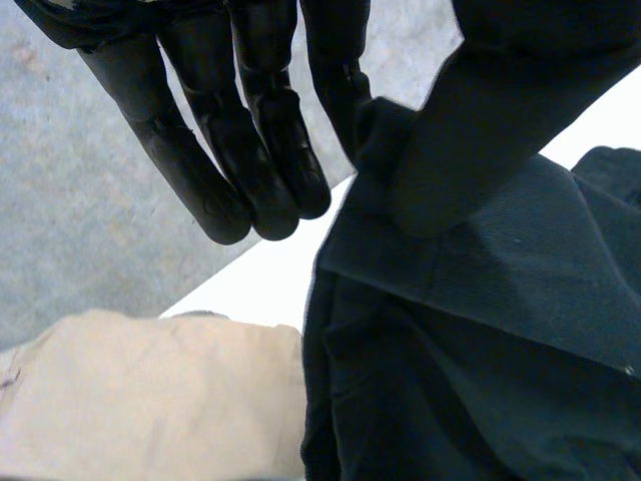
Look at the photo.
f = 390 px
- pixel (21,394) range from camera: 28.3 centimetres
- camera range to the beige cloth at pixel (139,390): 32.0 centimetres
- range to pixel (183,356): 36.1 centimetres
